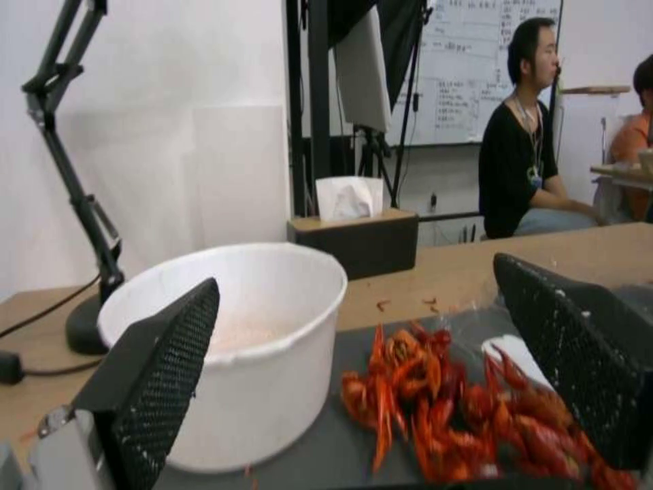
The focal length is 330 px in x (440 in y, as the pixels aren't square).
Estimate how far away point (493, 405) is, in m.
0.279
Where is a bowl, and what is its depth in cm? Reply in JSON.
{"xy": [271, 327], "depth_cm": 40.2}
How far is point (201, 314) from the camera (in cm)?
10.5
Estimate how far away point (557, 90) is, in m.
2.671
